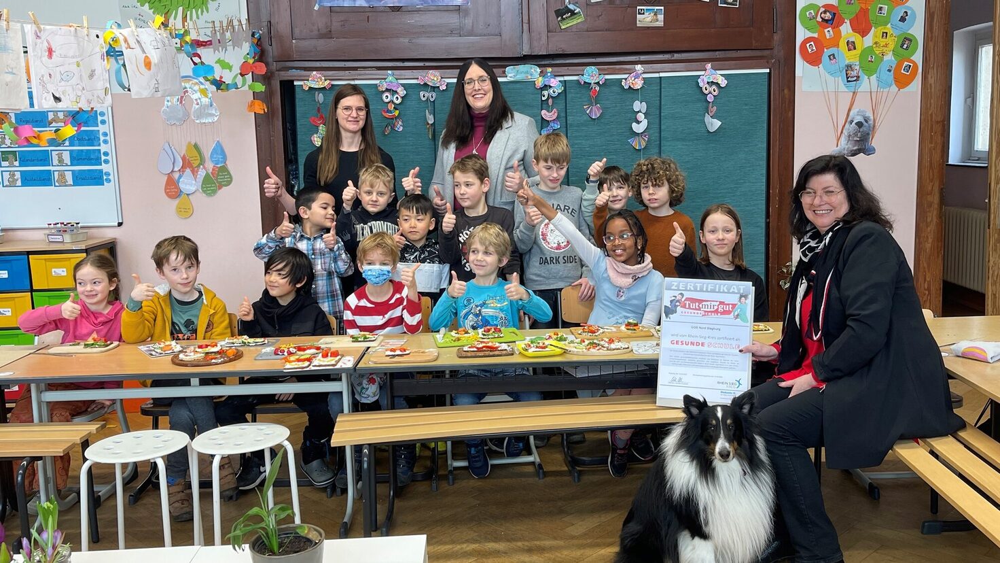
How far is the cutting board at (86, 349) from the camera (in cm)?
341.4
